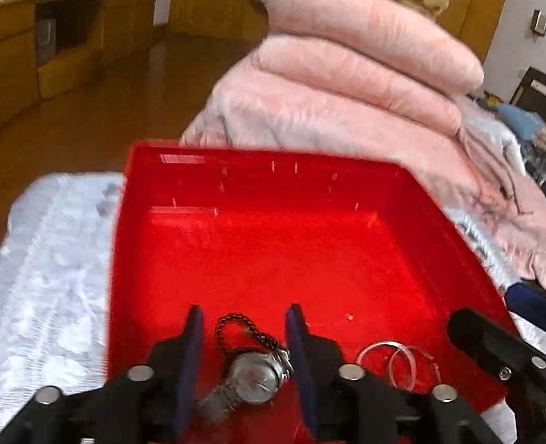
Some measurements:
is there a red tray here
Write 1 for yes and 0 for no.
1
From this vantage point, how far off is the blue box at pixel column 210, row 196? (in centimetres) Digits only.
not found
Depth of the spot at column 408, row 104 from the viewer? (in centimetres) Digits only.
77.1
